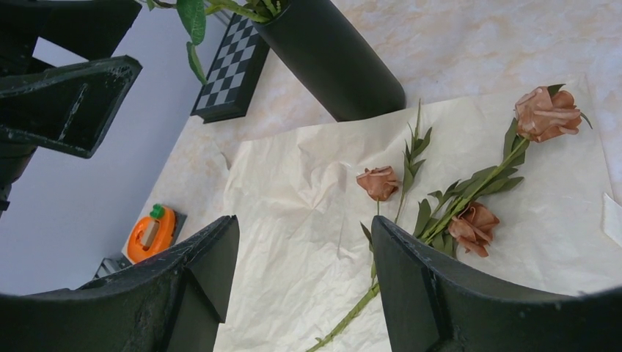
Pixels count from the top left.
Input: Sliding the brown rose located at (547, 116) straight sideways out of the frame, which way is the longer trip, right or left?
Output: left
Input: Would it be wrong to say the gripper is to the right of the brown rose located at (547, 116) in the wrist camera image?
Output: yes
